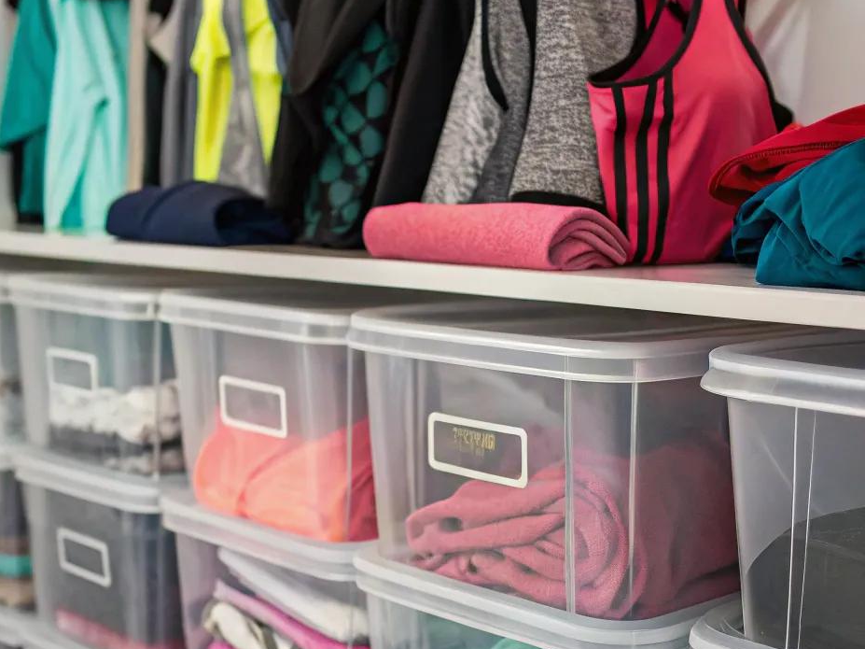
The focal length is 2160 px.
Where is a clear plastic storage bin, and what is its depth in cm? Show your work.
Location: (551, 453)
Opposite edges: (351, 344), (735, 536)
Size in the image = sqrt((735 - 351)^2 + (536 - 344)^2) = 429 px
Physical size ≈ 32.0 cm
Distance = focal length * physical size / size in the image = 2160 * 32.0 / 429 = 161.1 cm
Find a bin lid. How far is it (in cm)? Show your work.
Location: (546, 340)
Opposite edges: (351, 328), (752, 333)
Size in the image = sqrt((752 - 351)^2 + (333 - 328)^2) = 401 px
Physical size ≈ 30.4 cm
Distance = focal length * physical size / size in the image = 2160 * 30.4 / 401 = 163.8 cm
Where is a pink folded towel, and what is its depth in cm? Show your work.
Location: (602, 539)
Opposite edges: (410, 544), (733, 525)
Size in the image = sqrt((733 - 410)^2 + (544 - 525)^2) = 324 px
Physical size ≈ 24.0 cm
Distance = focal length * physical size / size in the image = 2160 * 24.0 / 324 = 160.0 cm
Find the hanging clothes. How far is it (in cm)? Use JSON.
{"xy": [680, 97], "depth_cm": 172.9}
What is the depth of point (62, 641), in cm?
215.3
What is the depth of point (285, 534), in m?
1.854
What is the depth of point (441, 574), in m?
1.696
